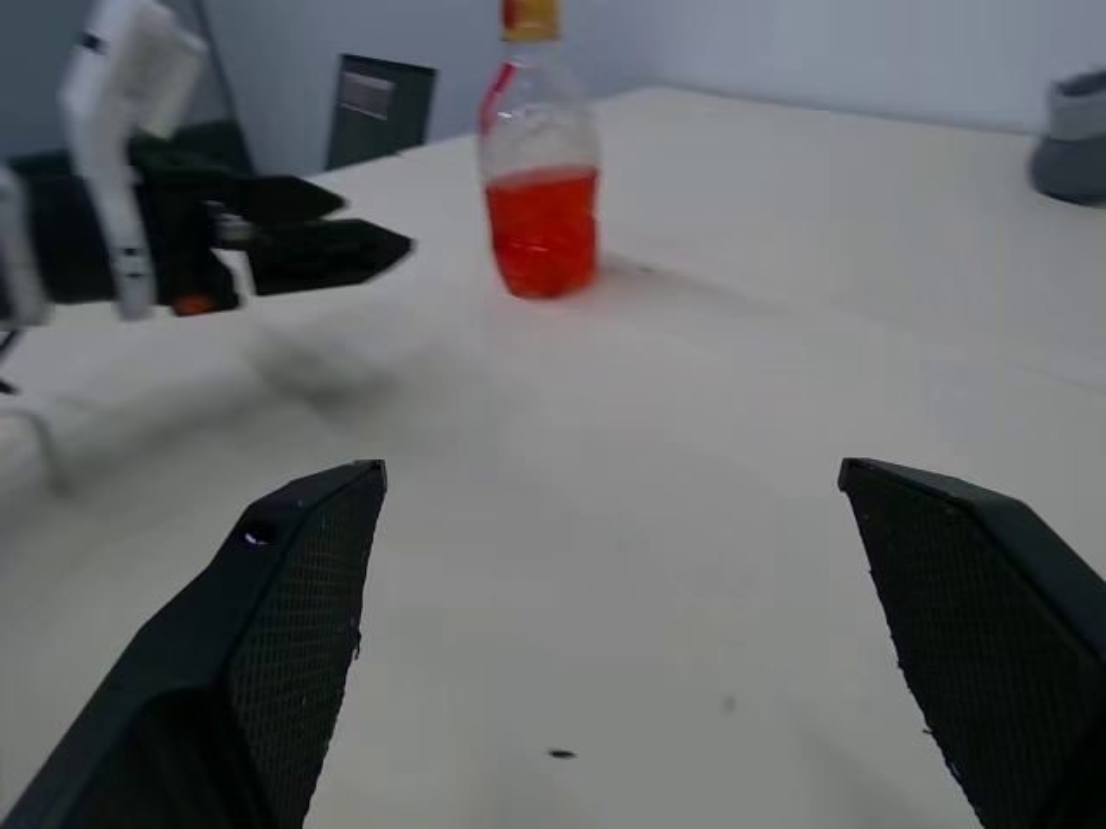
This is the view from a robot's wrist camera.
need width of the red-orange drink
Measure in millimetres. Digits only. 60
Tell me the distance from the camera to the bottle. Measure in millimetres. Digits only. 361
